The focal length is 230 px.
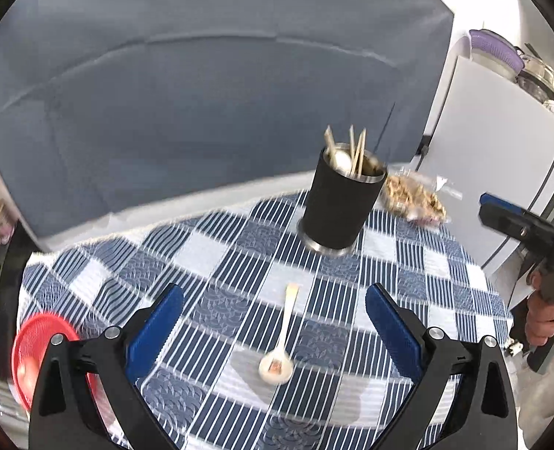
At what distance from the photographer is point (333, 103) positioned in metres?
0.424

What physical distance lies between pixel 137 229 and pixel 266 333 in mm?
302

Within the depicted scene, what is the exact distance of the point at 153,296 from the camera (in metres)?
0.291

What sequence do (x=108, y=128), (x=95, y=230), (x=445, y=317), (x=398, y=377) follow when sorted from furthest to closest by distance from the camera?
(x=95, y=230) → (x=445, y=317) → (x=108, y=128) → (x=398, y=377)

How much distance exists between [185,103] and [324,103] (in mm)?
276

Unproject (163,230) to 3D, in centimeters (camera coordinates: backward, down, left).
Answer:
(-38.1, 1.1, 20.8)

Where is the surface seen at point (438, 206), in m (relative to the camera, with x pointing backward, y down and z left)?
(-0.492, -0.048, -0.431)

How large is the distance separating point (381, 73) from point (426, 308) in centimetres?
51.2

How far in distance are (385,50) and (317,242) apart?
0.464 m

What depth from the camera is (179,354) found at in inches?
9.53

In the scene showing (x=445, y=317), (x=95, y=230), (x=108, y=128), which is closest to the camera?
(x=108, y=128)

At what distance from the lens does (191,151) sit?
0.377 m

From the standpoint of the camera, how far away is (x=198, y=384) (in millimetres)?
219

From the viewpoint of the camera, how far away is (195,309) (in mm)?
292

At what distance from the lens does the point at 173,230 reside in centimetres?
38.5

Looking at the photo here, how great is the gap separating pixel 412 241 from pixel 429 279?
9.8 cm

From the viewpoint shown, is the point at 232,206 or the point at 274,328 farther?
the point at 232,206

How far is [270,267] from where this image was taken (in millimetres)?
360

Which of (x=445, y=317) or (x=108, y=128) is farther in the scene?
(x=445, y=317)

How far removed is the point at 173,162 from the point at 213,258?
0.632 ft

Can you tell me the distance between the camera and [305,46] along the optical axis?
12.15 inches

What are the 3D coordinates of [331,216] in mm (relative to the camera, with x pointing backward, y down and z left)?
(-335, -12, -82)
